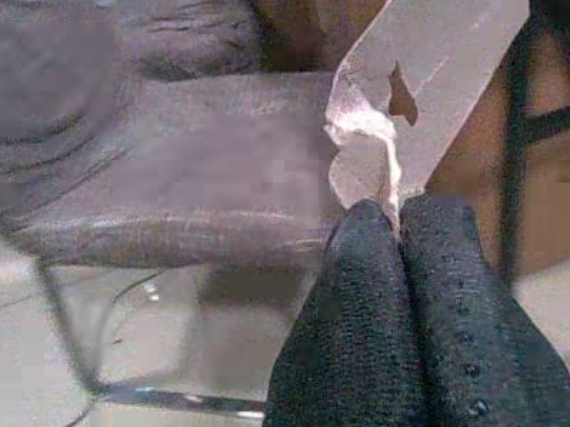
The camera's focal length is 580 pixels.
**Question:** What's the distance from my viewpoint to pixel (73,419)?
A: 98.3 centimetres
B: 196.5 centimetres
**Answer:** A: 98.3 centimetres

**Question:** Quick one: depth of the torn pinkish cardboard strip located at (436,54)?
A: 12.6 centimetres
B: 22.0 centimetres
C: 38.4 centimetres
D: 7.3 centimetres
**Answer:** A: 12.6 centimetres

**Question:** Is it the case that pixel (489,350) is closer to the camera than pixel (52,34)?
A: Yes
B: No
**Answer:** A: Yes

**Question:** quick q: pixel (227,174) farther from cam than pixel (143,114)?
A: No
B: Yes
**Answer:** A: No

